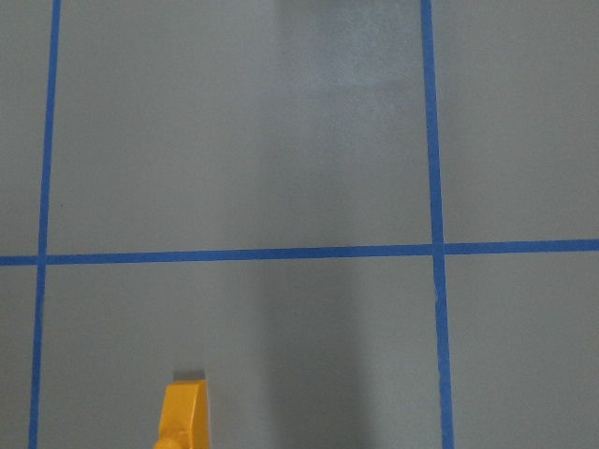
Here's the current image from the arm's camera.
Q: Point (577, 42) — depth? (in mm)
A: 386 mm
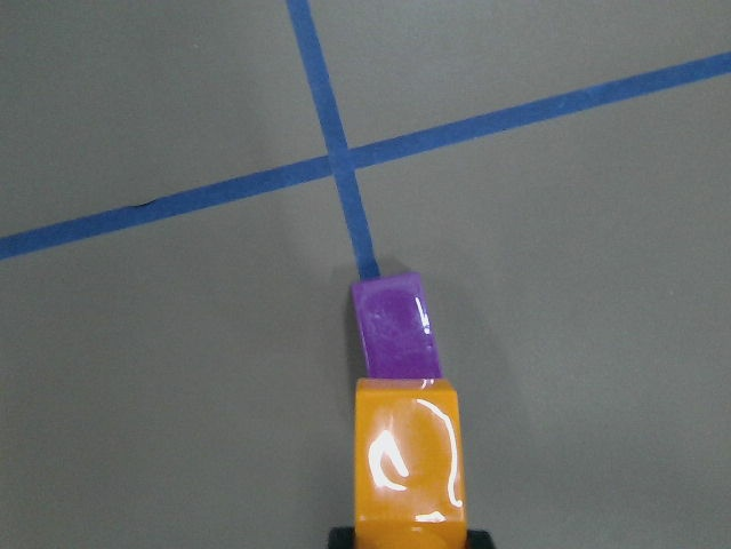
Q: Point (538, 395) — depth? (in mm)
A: 261 mm
